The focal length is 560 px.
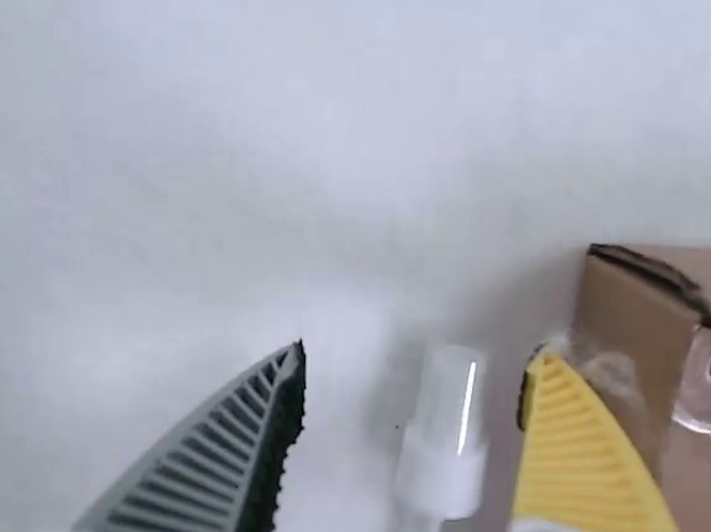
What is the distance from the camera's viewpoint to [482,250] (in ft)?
0.520

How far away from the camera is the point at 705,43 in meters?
0.150

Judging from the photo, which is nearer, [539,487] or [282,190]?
[539,487]

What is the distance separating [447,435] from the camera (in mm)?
151

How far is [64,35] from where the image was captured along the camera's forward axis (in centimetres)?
14.6

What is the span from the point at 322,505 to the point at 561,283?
9.7 cm

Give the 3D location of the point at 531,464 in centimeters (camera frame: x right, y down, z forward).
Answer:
(2.9, 3.3, 9.4)

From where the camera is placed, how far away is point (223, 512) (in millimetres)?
85

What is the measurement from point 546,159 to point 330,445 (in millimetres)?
104

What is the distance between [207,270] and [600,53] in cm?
12.0

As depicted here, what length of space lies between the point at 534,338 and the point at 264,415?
0.300 ft

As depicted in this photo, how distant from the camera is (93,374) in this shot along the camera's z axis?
15.9cm

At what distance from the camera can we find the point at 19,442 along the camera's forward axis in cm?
16.4

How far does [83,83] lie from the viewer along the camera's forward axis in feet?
0.488

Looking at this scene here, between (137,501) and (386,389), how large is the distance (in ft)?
0.294

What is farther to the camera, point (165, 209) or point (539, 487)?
point (165, 209)

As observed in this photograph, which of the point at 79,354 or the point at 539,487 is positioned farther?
the point at 79,354

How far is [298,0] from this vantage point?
0.147m

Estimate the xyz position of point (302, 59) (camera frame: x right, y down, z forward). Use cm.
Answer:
(-1.4, -5.5, 15.1)

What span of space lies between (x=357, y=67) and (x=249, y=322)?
0.249 ft

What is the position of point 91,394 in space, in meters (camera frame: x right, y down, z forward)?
(-0.077, 0.037, 0.160)
